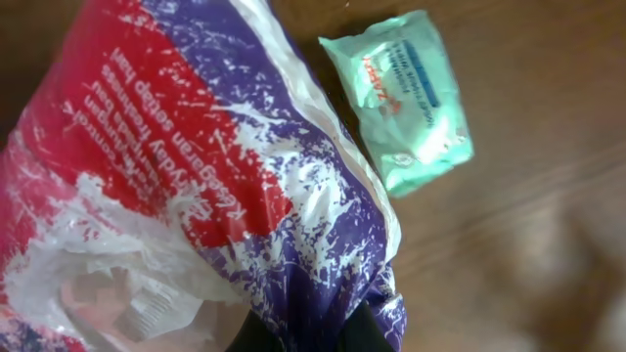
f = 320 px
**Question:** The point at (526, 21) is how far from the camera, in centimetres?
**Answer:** approx. 25.8 centimetres

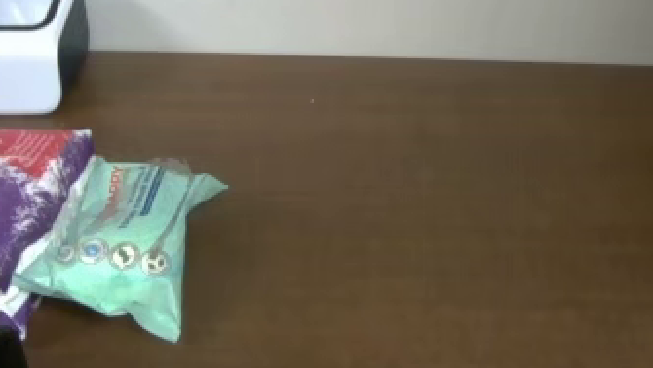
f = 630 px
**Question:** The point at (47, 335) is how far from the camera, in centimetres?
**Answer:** approx. 32.1 centimetres

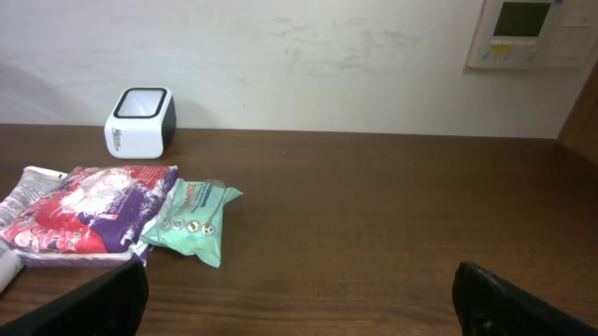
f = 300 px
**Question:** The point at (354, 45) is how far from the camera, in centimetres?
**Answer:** approx. 54.7 centimetres

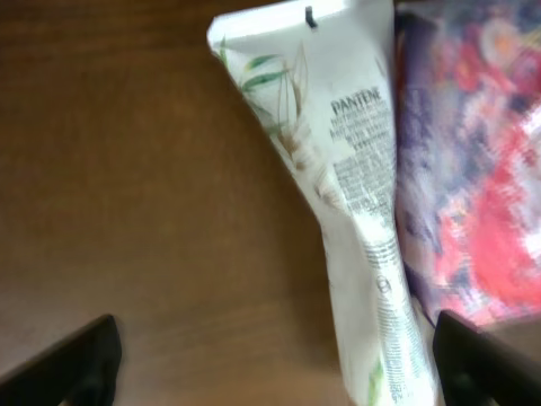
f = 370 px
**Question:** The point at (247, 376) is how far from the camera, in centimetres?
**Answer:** approx. 21.4 centimetres

